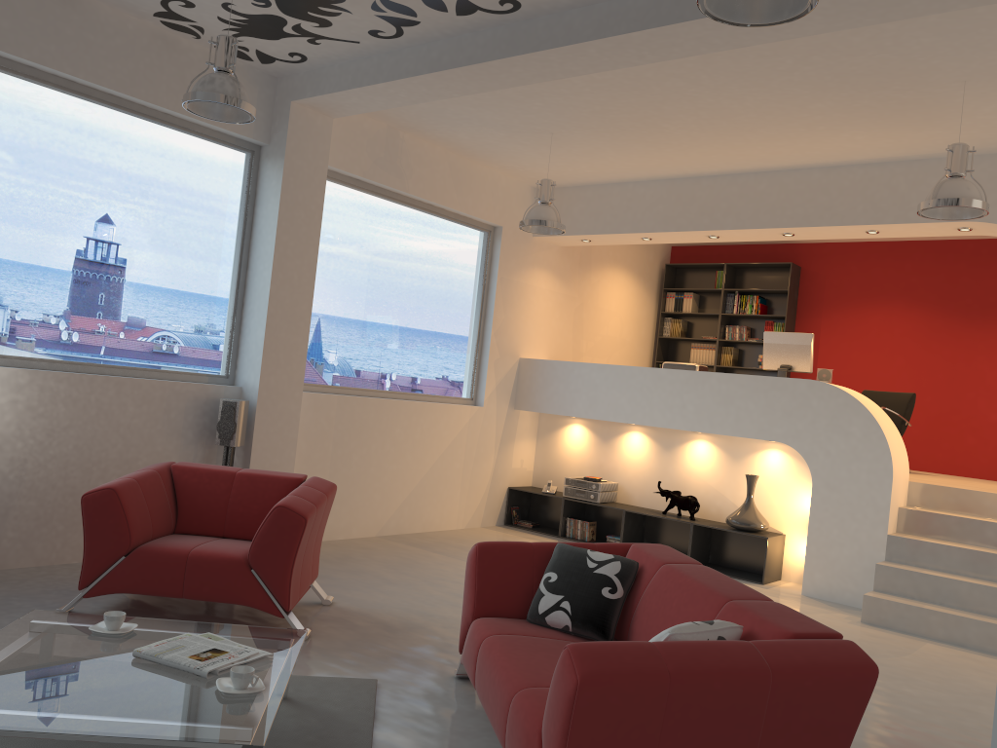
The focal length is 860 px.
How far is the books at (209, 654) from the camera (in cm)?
312.9
